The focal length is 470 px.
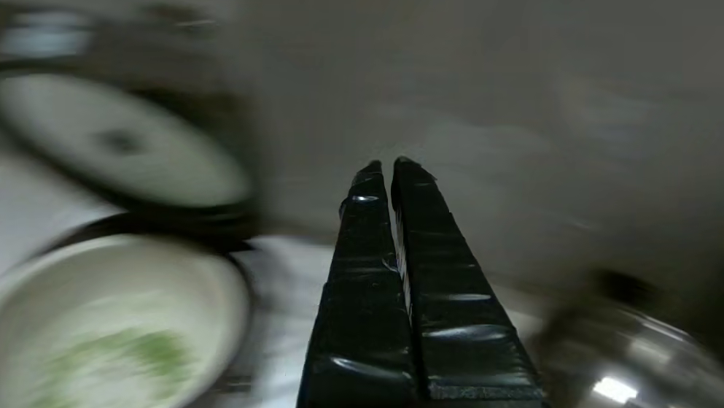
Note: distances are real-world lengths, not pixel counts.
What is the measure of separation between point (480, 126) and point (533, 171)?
3.68 inches

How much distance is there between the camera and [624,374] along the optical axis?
59.6cm

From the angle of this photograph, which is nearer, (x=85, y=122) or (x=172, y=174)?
(x=85, y=122)

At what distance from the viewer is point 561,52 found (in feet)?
1.725

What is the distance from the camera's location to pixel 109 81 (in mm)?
306

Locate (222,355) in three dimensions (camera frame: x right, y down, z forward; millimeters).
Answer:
(-124, 133, 408)

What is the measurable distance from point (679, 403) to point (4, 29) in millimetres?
756

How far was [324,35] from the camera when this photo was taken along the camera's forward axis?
57.6cm

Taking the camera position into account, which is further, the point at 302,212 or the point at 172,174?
the point at 302,212

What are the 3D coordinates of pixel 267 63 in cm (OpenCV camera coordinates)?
(-12.6, -18.5, 61.3)

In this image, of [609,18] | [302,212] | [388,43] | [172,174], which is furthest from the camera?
[302,212]

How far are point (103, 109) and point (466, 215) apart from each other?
18.92 inches

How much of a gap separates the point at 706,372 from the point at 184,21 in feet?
2.556

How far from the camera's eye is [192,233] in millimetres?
504

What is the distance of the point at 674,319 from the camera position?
67.9 centimetres

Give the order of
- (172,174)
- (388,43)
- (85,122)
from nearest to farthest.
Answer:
(85,122) → (172,174) → (388,43)

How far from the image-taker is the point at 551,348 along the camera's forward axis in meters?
0.582

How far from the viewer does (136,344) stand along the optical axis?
51.7 centimetres

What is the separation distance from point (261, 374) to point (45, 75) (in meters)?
0.385

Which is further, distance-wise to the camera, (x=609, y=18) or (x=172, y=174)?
(x=609, y=18)

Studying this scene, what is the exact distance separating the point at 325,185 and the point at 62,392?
402 millimetres

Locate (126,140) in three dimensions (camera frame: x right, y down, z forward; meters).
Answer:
(-0.195, -0.052, 0.379)

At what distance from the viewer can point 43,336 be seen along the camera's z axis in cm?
47.6
